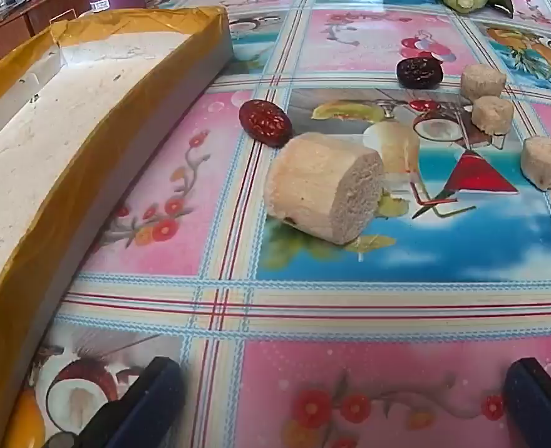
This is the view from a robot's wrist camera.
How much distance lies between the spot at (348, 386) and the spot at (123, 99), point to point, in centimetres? 14.4 centimetres.
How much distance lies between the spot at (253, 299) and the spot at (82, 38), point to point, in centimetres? 27.6 centimetres.
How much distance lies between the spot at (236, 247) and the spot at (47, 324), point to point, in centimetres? 8.7 centimetres.
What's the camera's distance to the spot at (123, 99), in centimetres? 15.4 centimetres.
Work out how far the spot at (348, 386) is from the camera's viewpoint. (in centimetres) 10.6 centimetres.
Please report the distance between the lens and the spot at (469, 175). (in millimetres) 155 millimetres.
